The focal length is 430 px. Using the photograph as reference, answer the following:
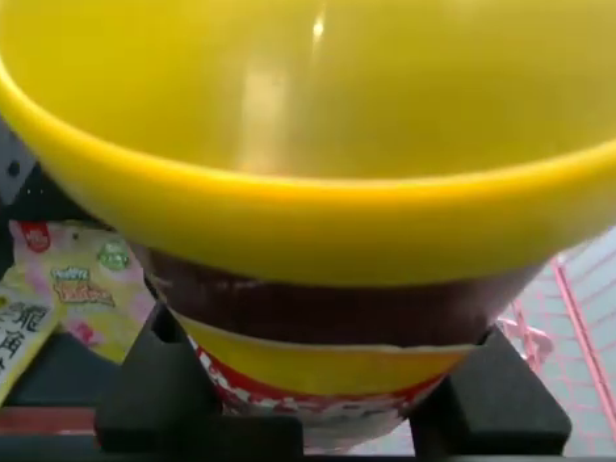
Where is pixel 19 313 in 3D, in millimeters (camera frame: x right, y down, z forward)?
(-396, 113, 565)

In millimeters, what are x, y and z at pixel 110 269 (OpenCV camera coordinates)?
(-202, 40, 431)

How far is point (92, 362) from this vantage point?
1.781 feet

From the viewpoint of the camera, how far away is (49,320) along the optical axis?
0.556 meters

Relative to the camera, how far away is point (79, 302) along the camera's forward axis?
1.546ft

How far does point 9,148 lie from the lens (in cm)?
18.8

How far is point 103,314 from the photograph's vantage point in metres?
0.473

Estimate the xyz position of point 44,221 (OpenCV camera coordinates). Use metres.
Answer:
(-0.283, -0.010, 0.445)

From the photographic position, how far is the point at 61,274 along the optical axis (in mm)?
452

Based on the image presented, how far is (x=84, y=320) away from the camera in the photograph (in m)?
0.489

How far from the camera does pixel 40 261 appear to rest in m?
0.455

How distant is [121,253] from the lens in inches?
16.75
